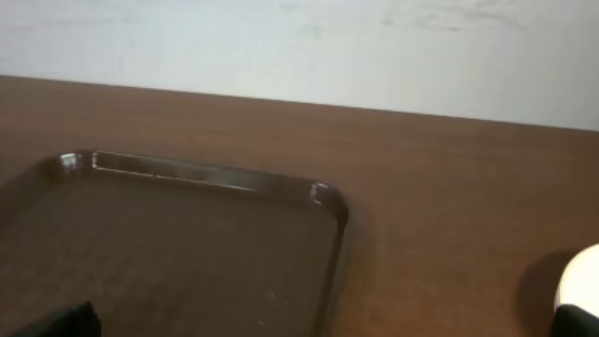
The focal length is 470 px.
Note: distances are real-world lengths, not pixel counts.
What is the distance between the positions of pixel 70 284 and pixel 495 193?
0.379 metres

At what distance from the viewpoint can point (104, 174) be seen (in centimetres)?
46.7

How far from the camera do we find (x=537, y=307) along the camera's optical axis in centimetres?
33.0

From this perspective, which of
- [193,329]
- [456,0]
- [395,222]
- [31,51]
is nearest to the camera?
[193,329]

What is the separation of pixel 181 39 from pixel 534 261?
1.618ft

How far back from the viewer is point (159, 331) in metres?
0.306

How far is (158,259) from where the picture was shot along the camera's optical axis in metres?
0.365

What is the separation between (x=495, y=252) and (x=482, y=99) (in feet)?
0.925

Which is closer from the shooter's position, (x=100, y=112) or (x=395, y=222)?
(x=395, y=222)

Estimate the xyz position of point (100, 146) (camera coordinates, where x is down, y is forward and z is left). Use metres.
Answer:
(-0.024, 0.514, 0.213)

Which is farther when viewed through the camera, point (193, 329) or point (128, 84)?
point (128, 84)

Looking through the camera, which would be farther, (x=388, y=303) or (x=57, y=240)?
(x=57, y=240)

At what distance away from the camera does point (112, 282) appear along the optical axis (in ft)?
1.125

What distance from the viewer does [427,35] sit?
57.0cm

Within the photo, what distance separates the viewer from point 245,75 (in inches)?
25.01

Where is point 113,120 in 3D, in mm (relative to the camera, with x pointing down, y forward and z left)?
(-58, 572, 222)

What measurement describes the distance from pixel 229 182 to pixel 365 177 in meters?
0.136

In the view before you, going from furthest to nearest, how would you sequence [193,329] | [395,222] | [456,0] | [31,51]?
[31,51]
[456,0]
[395,222]
[193,329]

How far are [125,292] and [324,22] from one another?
1.301ft

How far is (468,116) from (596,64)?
16.4 cm

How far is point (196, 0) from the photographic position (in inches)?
23.41

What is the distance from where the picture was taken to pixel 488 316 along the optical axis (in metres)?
0.322

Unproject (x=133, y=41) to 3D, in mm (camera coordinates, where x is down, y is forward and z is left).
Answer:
(-172, 636, 222)
